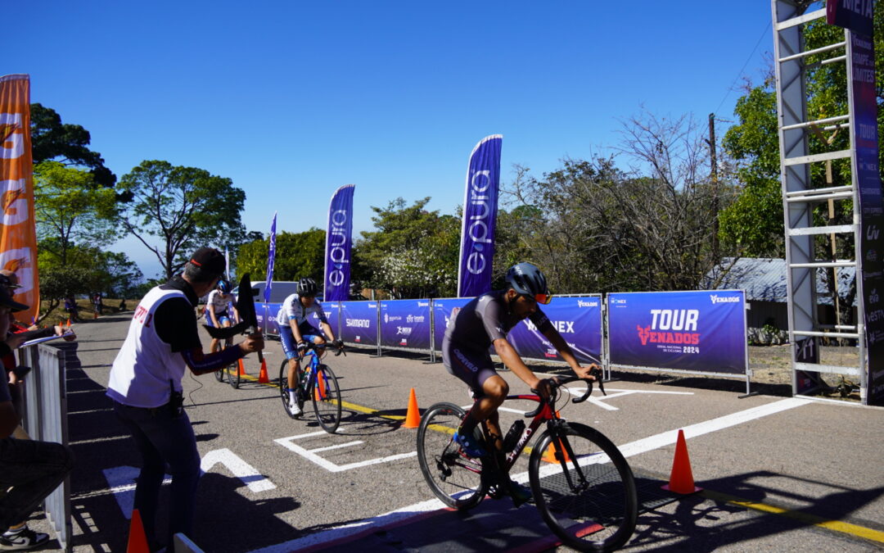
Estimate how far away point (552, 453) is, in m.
3.93
